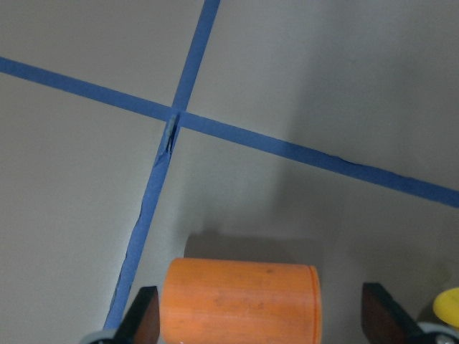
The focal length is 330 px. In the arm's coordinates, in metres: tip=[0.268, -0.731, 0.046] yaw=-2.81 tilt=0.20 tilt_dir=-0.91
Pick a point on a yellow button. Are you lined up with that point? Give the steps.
Yellow button: at (447, 301)
Where the gripper would land: (257, 287)
Gap right in the image ≈ 0.100 m
Gap up in the image ≈ -0.011 m
Image right, in the arm's axes = (cos(yaw), sin(yaw)) = (cos(-2.81), sin(-2.81)) = (-0.946, -0.326)
Image up, in the arm's axes = (-sin(yaw), cos(yaw)) = (0.326, -0.946)
Move = gap right × image right + gap up × image up = 0.100 × (-0.946, -0.326) + (-0.011) × (0.326, -0.946) = (-0.098, -0.022) m
Target = tip + move = (0.268, -0.731) + (-0.098, -0.022) = (0.170, -0.753) m
Distance to move = √((-0.098)² + (-0.022)²) = 0.100 m
Lined up (within 0.02 m)? 0.100 ≥ 0.02, so no
